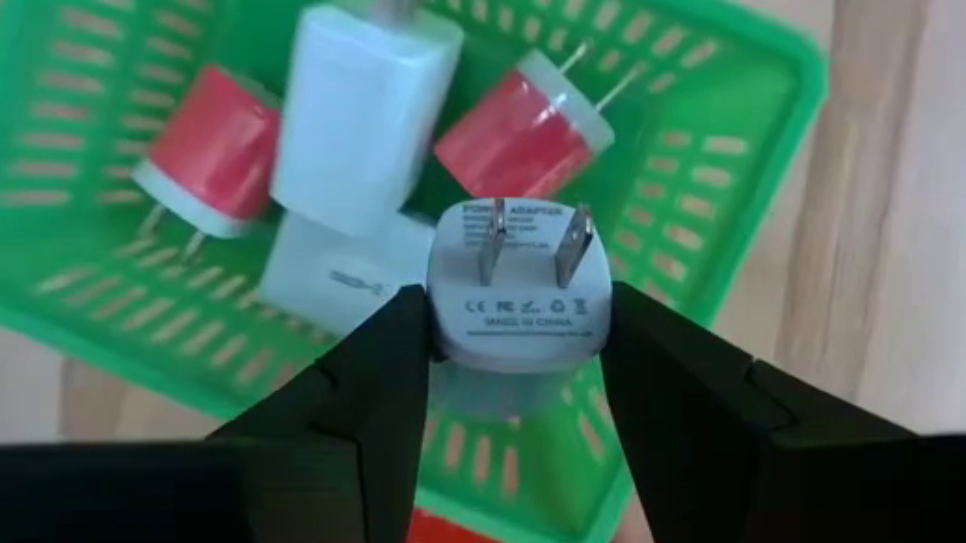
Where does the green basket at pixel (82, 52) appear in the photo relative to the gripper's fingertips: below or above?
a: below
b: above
b
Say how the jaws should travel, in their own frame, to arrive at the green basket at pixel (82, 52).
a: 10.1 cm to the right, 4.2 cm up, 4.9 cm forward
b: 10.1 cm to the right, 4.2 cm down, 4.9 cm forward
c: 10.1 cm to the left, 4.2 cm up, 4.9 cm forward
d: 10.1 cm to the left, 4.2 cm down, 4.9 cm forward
c
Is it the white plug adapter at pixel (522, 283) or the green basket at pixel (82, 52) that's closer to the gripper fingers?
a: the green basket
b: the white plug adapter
b
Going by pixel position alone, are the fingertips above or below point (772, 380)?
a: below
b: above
b
